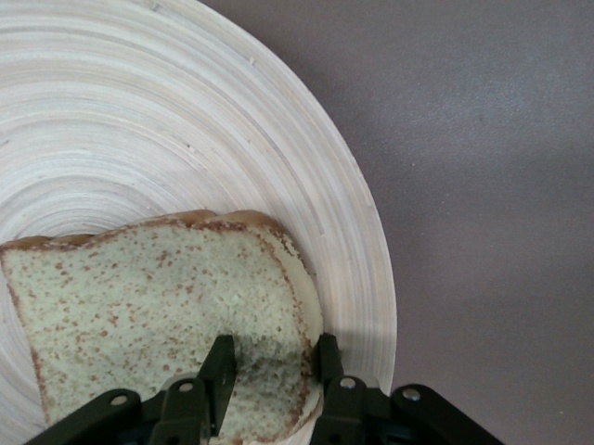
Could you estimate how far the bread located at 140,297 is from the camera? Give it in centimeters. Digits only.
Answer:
15.6
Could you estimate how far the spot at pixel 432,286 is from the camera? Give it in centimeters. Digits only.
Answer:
17.6
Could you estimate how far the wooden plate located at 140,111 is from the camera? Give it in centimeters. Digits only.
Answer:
15.6
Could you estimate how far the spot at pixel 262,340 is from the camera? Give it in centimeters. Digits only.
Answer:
15.0
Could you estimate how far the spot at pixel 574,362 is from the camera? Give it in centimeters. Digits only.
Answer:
17.5
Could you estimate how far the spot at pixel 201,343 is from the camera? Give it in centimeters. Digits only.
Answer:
15.5
